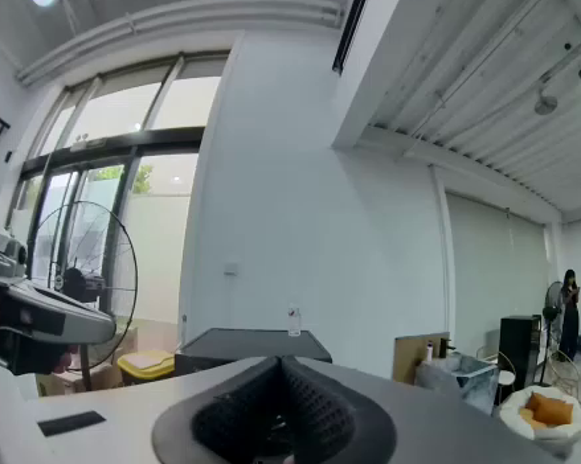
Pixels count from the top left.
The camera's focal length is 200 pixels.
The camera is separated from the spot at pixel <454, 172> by 2.1 m.
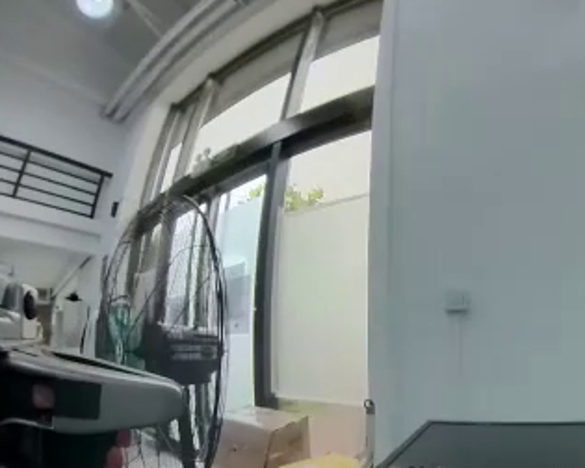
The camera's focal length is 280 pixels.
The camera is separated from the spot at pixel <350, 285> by 1.6 m.
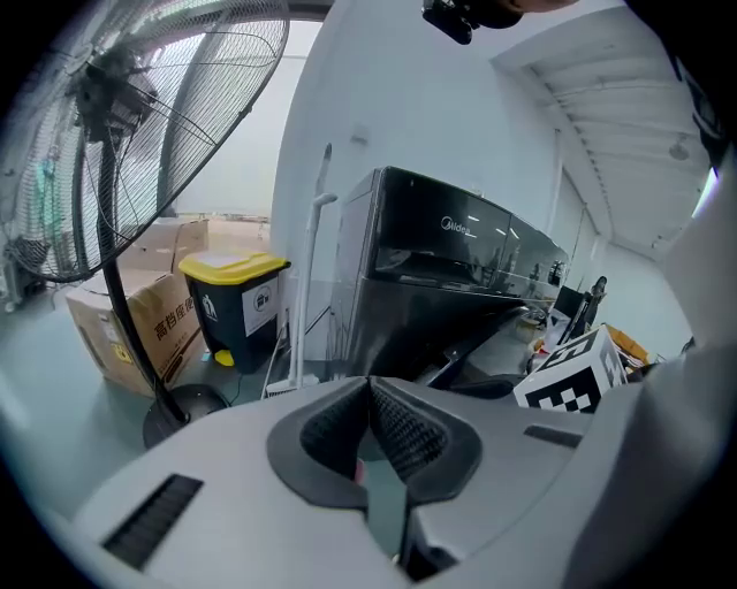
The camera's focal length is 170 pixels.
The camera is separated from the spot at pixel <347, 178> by 0.8 m.
